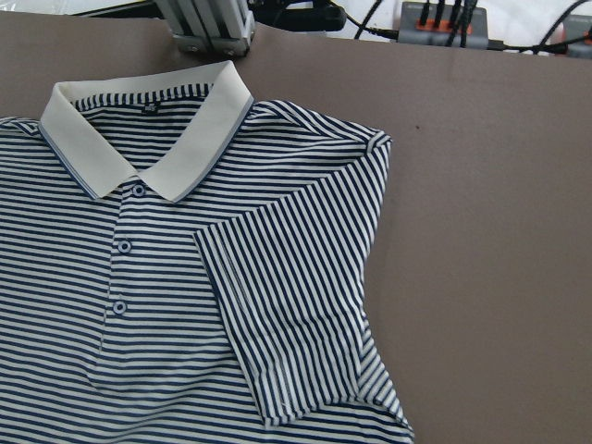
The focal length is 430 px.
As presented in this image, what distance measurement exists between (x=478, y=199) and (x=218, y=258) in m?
0.217

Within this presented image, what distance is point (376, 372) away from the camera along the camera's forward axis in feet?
1.044

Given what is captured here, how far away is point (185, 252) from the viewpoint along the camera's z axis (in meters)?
0.353

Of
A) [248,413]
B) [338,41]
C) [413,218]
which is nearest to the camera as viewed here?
[248,413]

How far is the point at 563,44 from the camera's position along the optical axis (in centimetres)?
43.7

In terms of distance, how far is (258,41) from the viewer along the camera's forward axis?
0.389m

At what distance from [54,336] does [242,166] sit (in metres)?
0.207

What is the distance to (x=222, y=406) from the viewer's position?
0.326m

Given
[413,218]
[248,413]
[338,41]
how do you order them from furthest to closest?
[338,41]
[413,218]
[248,413]

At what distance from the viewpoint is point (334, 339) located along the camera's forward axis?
323 millimetres

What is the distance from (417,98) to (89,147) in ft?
0.940

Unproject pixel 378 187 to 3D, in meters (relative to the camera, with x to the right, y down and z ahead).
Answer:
(0.066, -0.027, 0.343)

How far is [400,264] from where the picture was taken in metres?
0.344

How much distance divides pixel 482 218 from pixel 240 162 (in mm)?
205

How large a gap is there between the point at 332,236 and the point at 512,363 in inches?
6.52

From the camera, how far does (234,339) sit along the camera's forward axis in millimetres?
330

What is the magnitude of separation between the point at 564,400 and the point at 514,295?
0.081 m

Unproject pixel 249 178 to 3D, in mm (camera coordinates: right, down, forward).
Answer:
(-41, -36, 364)

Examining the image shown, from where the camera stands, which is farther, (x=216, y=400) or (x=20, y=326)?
(x=20, y=326)

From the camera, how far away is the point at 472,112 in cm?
36.3

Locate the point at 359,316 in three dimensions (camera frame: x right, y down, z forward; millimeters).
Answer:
(47, 73, 324)

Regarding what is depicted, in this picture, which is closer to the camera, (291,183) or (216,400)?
(216,400)
